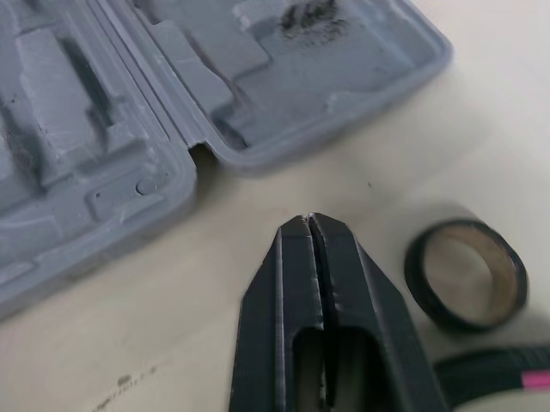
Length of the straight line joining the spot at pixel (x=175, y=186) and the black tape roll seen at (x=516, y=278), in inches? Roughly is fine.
I get 5 inches.

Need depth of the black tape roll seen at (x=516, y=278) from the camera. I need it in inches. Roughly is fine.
Depth: 5 inches.

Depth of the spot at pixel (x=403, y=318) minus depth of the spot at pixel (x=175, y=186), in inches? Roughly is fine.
Looks like -2 inches.

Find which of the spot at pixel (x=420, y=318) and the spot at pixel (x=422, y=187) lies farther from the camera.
Farther: the spot at pixel (x=422, y=187)

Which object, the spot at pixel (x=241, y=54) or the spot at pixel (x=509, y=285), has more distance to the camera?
The spot at pixel (x=241, y=54) is farther.

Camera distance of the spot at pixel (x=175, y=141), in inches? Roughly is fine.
5 inches from the camera.

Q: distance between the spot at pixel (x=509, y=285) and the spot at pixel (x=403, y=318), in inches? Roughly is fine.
Roughly 3 inches.

